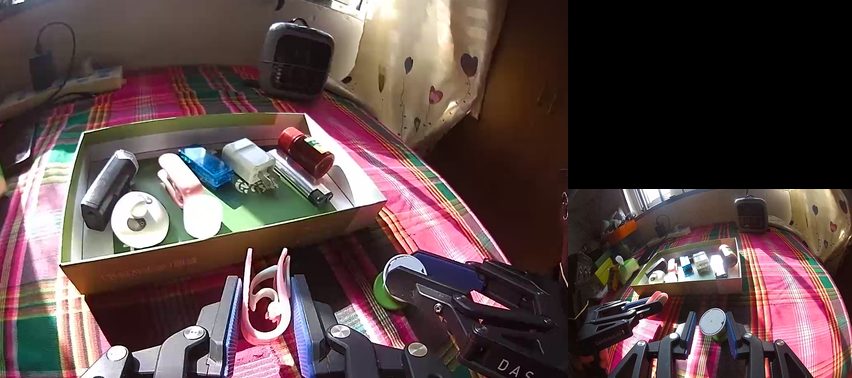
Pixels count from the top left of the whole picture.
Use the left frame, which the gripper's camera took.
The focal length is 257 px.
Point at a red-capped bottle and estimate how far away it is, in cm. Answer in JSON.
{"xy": [306, 153], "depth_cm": 23.8}
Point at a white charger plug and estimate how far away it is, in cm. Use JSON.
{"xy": [249, 163], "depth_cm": 21.7}
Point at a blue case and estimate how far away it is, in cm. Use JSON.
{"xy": [206, 167], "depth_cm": 21.0}
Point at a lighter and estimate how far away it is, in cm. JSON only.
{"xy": [301, 181], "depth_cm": 23.1}
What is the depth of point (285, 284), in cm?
11.9
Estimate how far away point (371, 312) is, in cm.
16.5
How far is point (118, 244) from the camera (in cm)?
15.9
